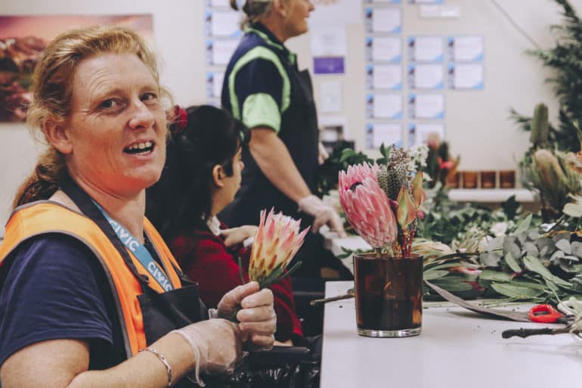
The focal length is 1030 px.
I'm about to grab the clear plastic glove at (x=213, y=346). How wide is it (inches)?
3.7 inches
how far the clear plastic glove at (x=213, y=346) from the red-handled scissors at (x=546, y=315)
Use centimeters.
52.4 centimeters
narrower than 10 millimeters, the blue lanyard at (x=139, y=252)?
no
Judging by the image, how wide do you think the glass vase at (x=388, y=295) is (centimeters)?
10.2 centimeters
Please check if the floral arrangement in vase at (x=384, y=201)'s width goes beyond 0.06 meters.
yes
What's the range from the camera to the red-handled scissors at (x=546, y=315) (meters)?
1.621 meters
